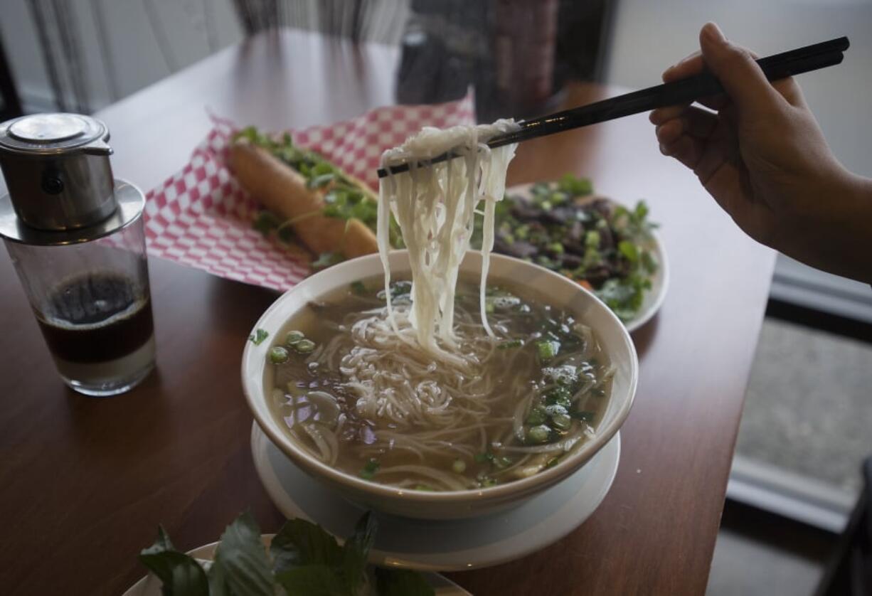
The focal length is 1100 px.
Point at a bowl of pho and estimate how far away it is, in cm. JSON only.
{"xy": [440, 355], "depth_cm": 59.1}
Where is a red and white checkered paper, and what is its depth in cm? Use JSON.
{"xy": [228, 212], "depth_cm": 76.9}
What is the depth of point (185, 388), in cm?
60.5
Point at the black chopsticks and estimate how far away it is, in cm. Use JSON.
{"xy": [661, 97], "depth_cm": 54.2}
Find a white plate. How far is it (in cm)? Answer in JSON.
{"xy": [442, 533], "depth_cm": 50.2}
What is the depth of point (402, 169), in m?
0.574
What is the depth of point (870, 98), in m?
1.027
